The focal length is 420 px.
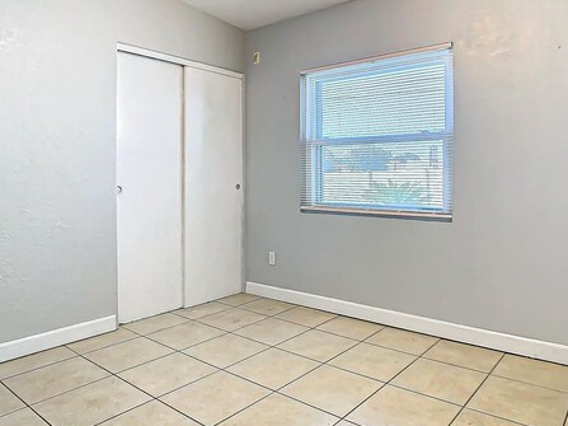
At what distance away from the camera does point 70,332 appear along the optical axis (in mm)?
2995

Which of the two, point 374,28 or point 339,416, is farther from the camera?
point 374,28

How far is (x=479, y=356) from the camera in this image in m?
2.50

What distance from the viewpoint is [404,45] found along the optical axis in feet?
9.33

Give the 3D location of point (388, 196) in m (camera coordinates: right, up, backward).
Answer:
(0.77, 0.12, -3.06)

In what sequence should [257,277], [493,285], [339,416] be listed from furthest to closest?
1. [257,277]
2. [493,285]
3. [339,416]

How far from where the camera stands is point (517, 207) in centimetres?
243

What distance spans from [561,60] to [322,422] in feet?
7.48

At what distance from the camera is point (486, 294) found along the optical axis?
8.54ft

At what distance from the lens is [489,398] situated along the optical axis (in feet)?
6.62

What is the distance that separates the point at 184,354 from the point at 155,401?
1.86 ft

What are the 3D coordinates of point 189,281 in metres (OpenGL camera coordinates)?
(-0.78, -0.57, -3.75)

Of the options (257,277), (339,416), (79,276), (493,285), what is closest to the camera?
(339,416)

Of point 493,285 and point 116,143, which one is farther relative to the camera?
point 116,143

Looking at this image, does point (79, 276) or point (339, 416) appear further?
point (79, 276)

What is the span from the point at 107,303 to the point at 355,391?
191 centimetres

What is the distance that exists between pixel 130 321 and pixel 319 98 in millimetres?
2276

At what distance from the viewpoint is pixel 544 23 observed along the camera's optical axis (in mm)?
2244

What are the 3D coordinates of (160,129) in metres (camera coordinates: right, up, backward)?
(-0.98, 0.69, -3.50)

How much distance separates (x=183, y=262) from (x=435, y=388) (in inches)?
90.0

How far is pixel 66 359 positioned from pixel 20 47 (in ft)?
6.20

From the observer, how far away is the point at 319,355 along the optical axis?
2626 millimetres

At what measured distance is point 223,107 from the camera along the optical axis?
387 cm
